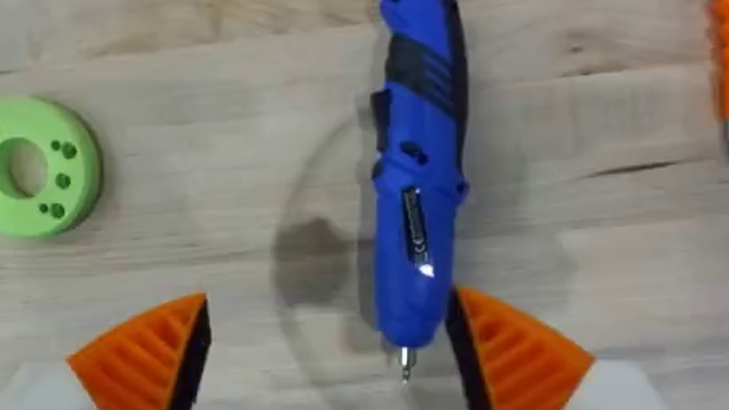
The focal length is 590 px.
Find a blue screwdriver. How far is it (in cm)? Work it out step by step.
Location: (417, 175)
Endpoints: (372, 174), (462, 174)
Span in pixels = 462 - 372 = 90 px
Real span ≈ 5.1 cm
Depth = focal length · real span / span in pixels = 590 · 5.1 / 90 = 33.4 cm
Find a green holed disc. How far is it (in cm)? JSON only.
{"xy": [29, 167], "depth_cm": 38.3}
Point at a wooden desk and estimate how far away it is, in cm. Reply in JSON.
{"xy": [194, 189], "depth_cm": 38.2}
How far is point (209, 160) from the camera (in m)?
0.378
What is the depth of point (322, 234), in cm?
38.1
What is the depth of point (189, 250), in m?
0.388
